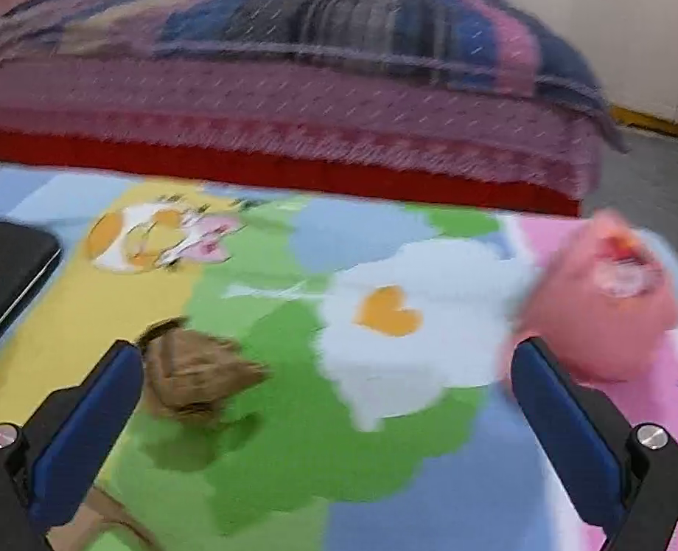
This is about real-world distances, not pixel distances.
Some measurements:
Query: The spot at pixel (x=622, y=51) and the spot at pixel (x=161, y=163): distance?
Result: Close to 88.3 inches.
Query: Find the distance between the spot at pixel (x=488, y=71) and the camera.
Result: Around 31.4 inches.
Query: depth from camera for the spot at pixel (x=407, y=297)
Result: It's roughly 10.3 inches from the lens.
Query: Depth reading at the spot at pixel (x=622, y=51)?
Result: Around 71.2 inches.
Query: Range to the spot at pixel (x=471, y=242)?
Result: Its depth is about 11.8 inches.
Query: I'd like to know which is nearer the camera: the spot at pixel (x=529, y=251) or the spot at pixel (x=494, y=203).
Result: Looks like the spot at pixel (x=529, y=251).
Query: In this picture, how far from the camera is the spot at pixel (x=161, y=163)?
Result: The spot at pixel (x=161, y=163) sits about 41.6 inches away.
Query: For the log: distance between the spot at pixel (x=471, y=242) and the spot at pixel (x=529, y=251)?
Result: Around 1.7 inches.
